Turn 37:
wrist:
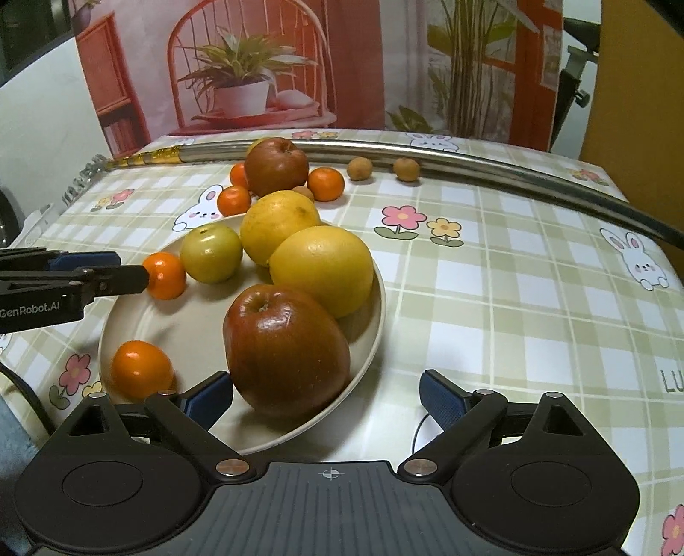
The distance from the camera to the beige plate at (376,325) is 18.5 cm.
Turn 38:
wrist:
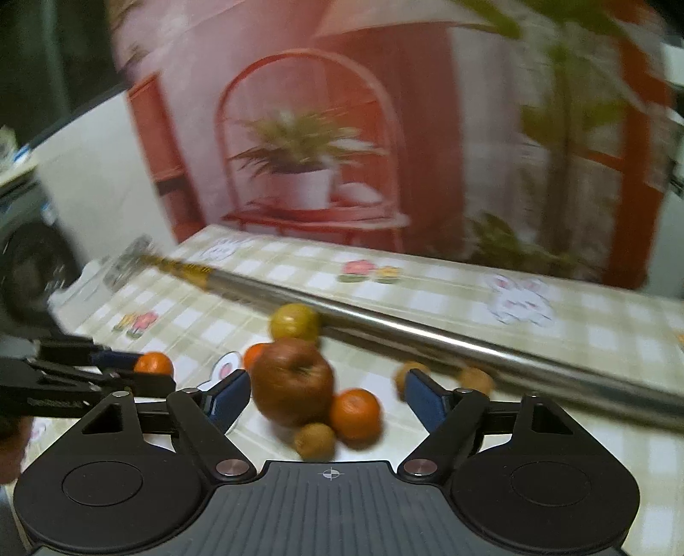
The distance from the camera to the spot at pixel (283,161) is 63.7 cm.
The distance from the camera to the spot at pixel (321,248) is 48.4 cm.
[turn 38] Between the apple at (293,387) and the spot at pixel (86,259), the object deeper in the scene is the spot at pixel (86,259).
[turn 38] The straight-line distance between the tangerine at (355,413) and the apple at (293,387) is 4.7 cm.
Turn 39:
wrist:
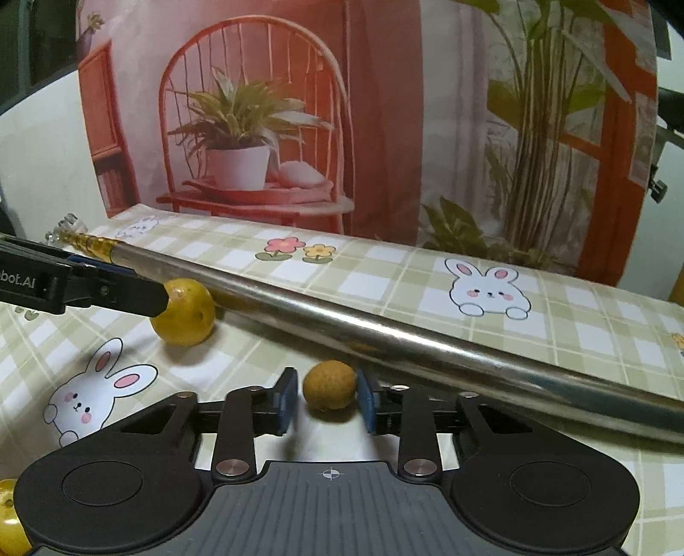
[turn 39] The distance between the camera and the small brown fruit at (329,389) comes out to 15.4 cm.
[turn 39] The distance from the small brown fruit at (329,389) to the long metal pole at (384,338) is 4.9 cm.
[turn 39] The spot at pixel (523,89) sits 32.1 cm from the camera.
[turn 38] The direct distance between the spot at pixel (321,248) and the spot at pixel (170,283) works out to 26.0 cm.
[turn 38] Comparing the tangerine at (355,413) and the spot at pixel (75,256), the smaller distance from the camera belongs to the tangerine at (355,413).
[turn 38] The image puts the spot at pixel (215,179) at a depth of 75.8 cm.
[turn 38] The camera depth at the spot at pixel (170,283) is 49.3 cm.
